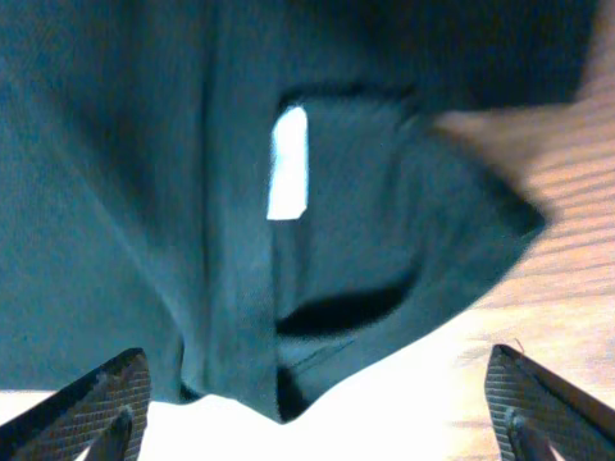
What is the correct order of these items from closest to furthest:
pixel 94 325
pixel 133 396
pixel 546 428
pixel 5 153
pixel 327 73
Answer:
pixel 546 428 → pixel 133 396 → pixel 327 73 → pixel 5 153 → pixel 94 325

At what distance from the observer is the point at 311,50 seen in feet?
0.40

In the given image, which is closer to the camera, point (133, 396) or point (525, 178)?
point (133, 396)

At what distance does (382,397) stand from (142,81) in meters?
0.16

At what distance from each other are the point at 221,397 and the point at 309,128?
128 mm

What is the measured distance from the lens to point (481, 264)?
0.15 m

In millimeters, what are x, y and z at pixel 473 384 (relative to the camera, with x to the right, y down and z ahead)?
(72, 67, 178)

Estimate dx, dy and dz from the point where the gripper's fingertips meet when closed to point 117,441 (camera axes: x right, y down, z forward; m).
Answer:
(-0.040, 0.008, -0.011)

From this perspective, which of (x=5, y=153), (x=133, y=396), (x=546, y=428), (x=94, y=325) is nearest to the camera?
(x=546, y=428)

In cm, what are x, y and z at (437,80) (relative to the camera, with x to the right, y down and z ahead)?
(3.9, -4.5, 12.4)

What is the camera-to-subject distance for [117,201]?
0.489 ft

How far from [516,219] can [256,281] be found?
0.10 metres

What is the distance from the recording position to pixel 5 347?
18.5 cm

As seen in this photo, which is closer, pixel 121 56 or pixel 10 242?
pixel 121 56

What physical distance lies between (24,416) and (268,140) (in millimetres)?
96

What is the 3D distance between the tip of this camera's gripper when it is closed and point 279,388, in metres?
0.10

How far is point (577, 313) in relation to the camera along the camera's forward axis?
0.16m

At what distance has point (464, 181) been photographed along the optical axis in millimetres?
137

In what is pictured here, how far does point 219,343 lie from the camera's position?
0.17m

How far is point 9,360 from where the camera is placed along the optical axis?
0.614 feet

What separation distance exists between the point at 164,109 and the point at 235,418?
0.14m

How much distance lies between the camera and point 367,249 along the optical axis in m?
0.15

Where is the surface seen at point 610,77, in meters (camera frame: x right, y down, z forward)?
(0.090, -0.046, 0.121)

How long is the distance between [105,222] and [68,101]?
1.71 inches

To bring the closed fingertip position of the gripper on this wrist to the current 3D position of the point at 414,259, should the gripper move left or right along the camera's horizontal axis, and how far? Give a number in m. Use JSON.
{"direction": "right", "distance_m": 0.037}

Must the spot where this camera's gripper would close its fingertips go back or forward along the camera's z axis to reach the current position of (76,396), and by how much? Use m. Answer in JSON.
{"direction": "back", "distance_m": 0.023}

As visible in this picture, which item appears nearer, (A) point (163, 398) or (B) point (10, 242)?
(B) point (10, 242)
